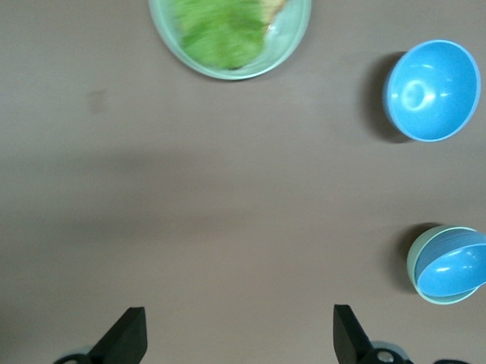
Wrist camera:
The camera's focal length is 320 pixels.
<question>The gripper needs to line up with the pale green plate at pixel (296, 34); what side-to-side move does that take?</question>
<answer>About 57 millimeters right.</answer>
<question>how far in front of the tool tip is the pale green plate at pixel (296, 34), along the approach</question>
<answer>About 286 millimeters along the axis.</answer>
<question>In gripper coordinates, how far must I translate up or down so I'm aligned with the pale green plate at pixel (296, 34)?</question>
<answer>You'd move 252 millimeters up.</answer>
